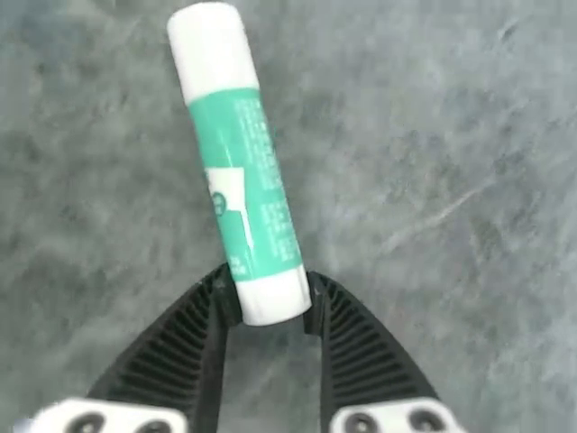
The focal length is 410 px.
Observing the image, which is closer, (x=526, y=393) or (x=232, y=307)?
(x=232, y=307)

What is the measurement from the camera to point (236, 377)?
4.85 inches

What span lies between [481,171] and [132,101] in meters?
0.111

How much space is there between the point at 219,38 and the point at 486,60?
8.9 centimetres

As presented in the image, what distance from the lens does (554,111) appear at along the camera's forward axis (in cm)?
14.0

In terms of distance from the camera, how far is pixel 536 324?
5.40 inches

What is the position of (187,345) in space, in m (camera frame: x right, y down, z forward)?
(-0.026, 0.030, 0.094)

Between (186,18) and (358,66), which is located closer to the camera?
(186,18)

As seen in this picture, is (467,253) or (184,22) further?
(467,253)

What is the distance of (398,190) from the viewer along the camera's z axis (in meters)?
0.129

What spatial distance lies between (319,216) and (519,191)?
0.226 ft

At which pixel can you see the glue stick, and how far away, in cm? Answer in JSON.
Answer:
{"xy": [236, 180], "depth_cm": 10.5}

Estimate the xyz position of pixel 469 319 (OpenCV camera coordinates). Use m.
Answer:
(0.056, 0.034, 0.134)

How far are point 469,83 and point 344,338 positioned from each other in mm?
93

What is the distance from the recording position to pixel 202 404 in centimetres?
8.3

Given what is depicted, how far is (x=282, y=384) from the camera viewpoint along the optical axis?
125 millimetres

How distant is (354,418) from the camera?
7.7 centimetres

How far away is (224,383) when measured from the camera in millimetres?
123
